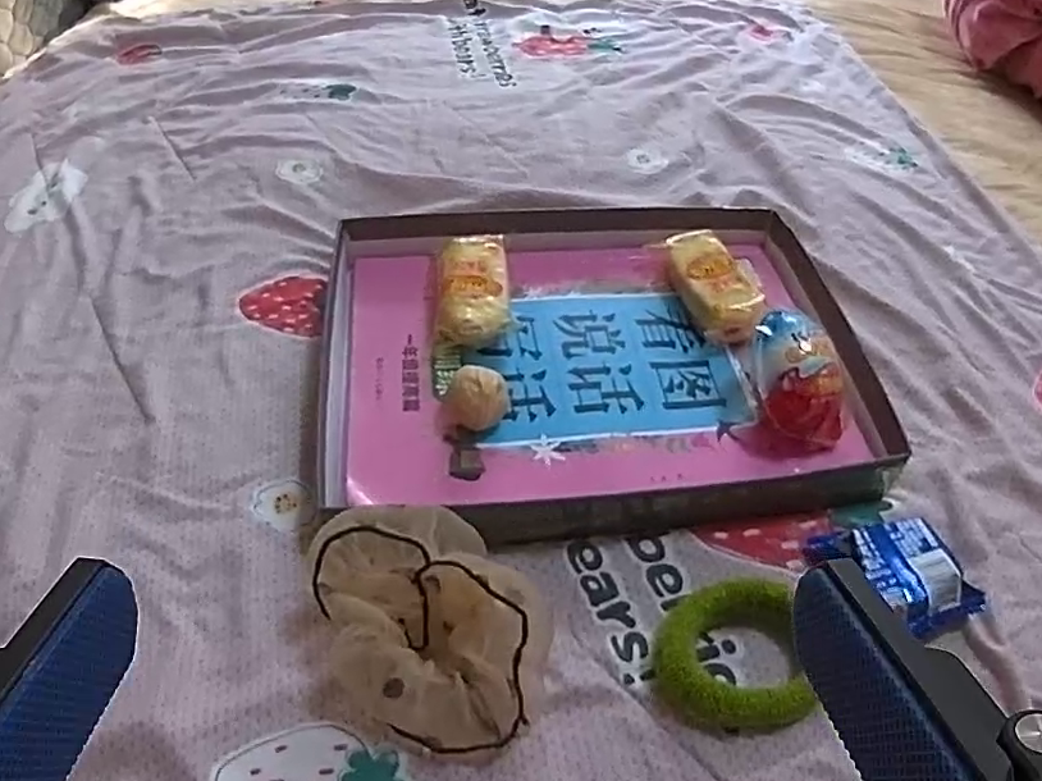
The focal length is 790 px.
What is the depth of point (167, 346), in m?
0.461
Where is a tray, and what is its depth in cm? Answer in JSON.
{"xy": [629, 433], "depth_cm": 41.8}
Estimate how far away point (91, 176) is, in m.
0.599
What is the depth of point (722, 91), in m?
0.720
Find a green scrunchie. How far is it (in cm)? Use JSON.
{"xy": [750, 601], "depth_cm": 32.3}
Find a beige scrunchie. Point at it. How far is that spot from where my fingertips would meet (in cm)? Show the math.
Where the fingertips would meet: pixel (470, 543), depth ≈ 13.1 cm
Beige scrunchie: pixel (437, 653), depth ≈ 30.2 cm
Forward = object depth - fingertip depth = 30.2 - 13.1 = 17.1 cm
Right of the fingertips ≈ -1.4 cm
Down from the fingertips ≈ 9.3 cm
Total distance = √(forward² + right² + down²) = √(17.1² + (-1.4)² + 9.3²) = 19.5 cm
